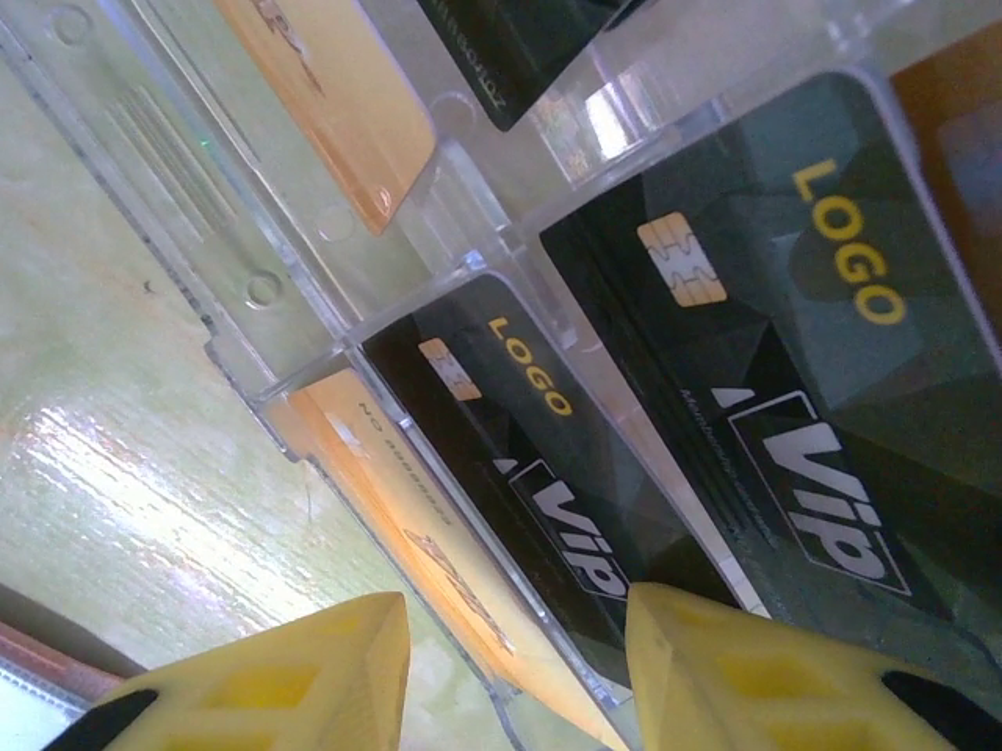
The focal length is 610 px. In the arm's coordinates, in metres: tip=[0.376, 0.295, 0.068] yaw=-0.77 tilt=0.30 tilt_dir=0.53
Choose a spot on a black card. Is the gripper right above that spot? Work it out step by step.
Black card: at (558, 485)
Going straight down, the gripper lands at: (512, 590)
Gap right in the image ≈ 0.006 m
Gap up in the image ≈ 0.021 m
Image right, in the arm's axes = (cos(yaw), sin(yaw)) = (cos(-0.77), sin(-0.77)) = (0.718, -0.696)
Image up, in the arm's axes = (-sin(yaw), cos(yaw)) = (0.696, 0.718)
Move = gap right * image right + gap up * image up = 0.006 * (0.718, -0.696) + 0.021 * (0.696, 0.718) = (0.019, 0.011) m
New position = tip + move = (0.376, 0.295) + (0.019, 0.011) = (0.395, 0.306) m
Length of the move = sqrt(0.019^2 + 0.011^2) = 0.022 m
Lined up (within 0.02 m)? 0.022 >= 0.02, so no
